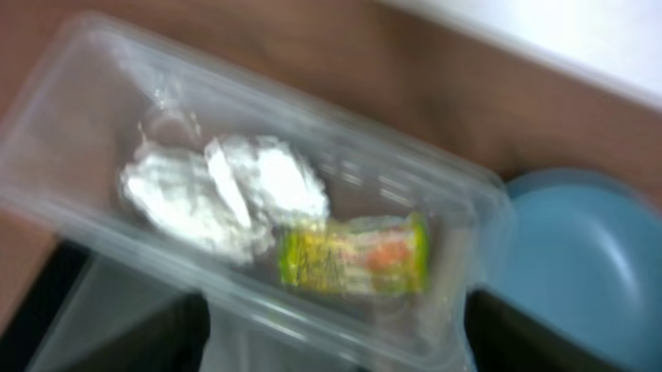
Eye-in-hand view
Not the pixel distance, the real one: how far is point (615, 237) from point (147, 72), in centimetres? 42.2
Give me the depth of point (554, 51). In centimetres, please. 33.3
Give me the range from the camera to point (615, 237). In centimetres, please. 29.2
Point (284, 317) is how far from the camera, in centimetres? 28.6
